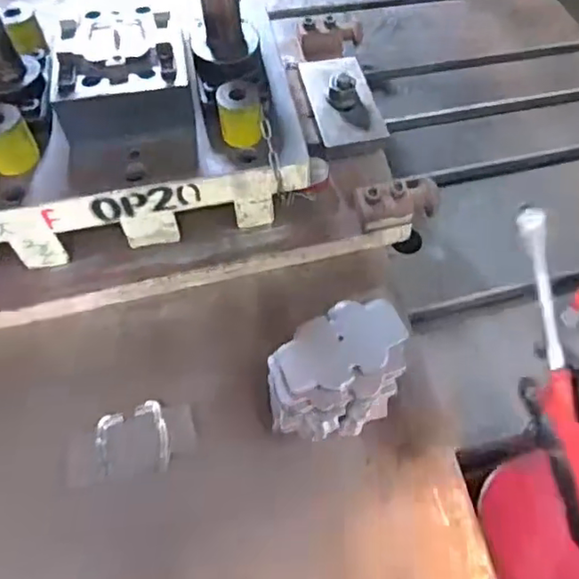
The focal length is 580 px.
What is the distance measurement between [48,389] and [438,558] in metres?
0.392

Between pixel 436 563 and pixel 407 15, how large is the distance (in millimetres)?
773

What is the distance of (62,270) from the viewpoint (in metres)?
0.653

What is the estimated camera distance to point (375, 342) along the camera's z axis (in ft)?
1.715

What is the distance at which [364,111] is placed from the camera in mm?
680

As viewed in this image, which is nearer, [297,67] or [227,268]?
[227,268]

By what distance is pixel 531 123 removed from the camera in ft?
2.552

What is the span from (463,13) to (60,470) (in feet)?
2.838

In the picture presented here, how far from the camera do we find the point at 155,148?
0.598 metres

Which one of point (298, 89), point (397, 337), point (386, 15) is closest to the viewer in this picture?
point (397, 337)

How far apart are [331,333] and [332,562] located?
0.184 m

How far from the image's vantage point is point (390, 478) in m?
0.567

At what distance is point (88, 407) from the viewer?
61.9 centimetres

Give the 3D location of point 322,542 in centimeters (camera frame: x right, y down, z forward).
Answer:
(3.4, 20.2, 55.2)

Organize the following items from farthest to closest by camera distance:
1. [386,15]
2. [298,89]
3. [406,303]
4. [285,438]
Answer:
[386,15], [298,89], [406,303], [285,438]

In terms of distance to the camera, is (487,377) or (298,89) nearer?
(487,377)

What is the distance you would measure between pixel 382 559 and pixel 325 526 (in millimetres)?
55

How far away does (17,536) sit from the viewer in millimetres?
577

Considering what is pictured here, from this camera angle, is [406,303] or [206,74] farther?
[406,303]

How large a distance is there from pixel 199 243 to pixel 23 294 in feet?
0.582

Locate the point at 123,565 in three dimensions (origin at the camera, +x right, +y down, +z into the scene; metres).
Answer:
(-0.129, 0.214, 0.570)

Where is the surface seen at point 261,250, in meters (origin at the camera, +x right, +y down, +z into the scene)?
(-0.028, -0.049, 0.658)

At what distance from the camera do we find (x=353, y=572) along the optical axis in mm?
545
